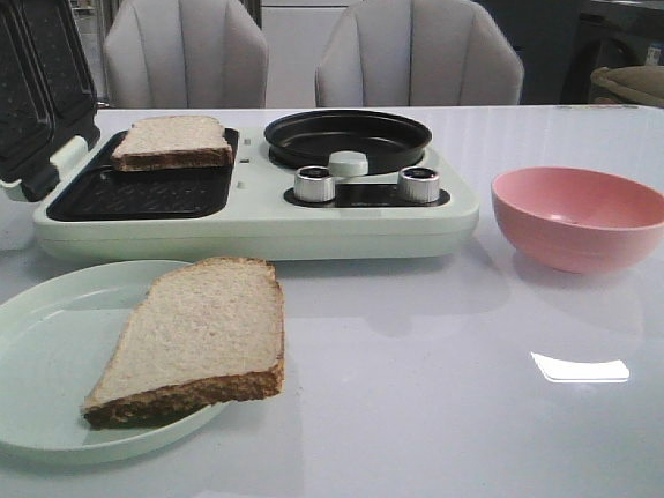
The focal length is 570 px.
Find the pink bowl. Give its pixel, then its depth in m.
(569, 218), 0.519 m
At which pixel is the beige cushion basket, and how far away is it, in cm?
(643, 83), 155.9 cm
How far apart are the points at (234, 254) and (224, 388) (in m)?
0.156
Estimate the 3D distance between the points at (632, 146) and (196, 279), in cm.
66.9
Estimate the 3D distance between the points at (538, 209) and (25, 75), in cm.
47.3
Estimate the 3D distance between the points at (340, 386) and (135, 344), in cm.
12.7
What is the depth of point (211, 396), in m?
0.293
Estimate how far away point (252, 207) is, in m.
0.449
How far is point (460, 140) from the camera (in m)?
0.813
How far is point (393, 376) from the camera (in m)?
0.355
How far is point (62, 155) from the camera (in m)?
0.515
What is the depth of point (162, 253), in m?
0.430
